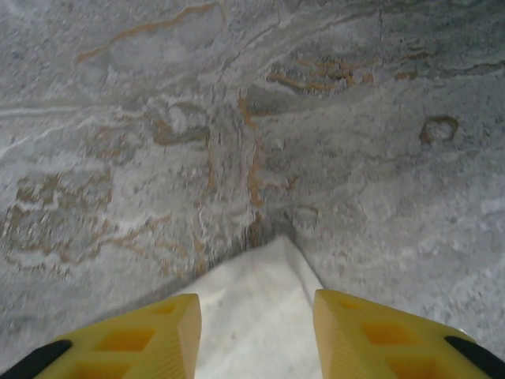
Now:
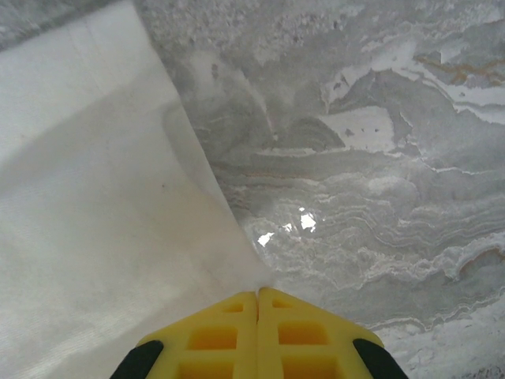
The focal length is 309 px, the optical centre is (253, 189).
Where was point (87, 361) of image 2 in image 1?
out of view
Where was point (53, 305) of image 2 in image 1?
out of view
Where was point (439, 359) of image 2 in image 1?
out of view
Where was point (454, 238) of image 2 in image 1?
out of view
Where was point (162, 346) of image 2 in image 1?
on the gripper
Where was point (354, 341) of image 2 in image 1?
on the gripper
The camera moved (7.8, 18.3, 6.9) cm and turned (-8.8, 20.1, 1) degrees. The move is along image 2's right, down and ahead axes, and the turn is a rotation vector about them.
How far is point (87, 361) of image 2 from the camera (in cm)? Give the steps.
Same point in image 1: out of view, so can't triangulate
Depth ≈ 12.4 cm
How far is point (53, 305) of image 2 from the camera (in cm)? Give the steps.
Same point in image 1: out of view, so can't triangulate
Depth ≈ 11.7 cm
